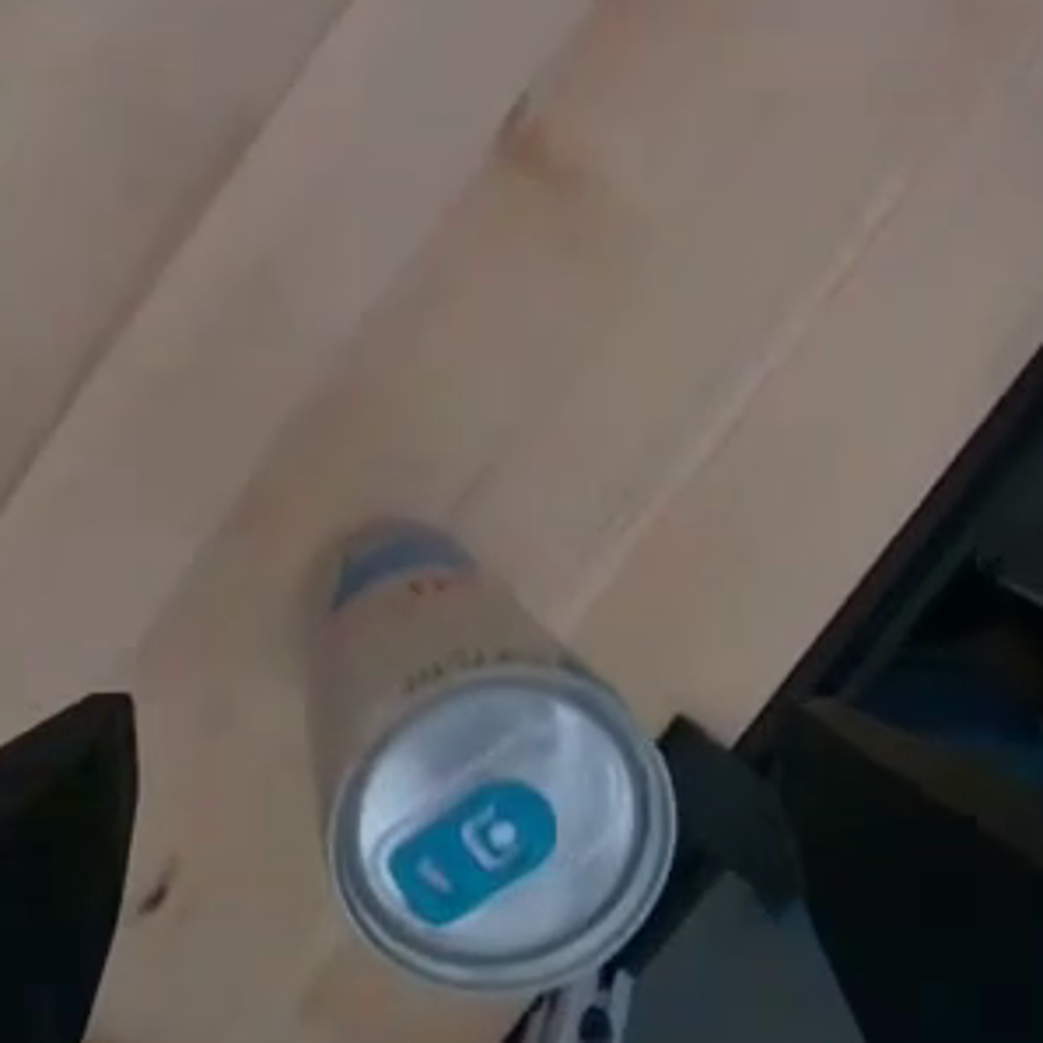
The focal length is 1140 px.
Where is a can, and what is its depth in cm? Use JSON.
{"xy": [495, 782], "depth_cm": 16.9}
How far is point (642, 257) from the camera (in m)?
0.286
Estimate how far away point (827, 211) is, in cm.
28.8
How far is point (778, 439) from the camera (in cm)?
29.9
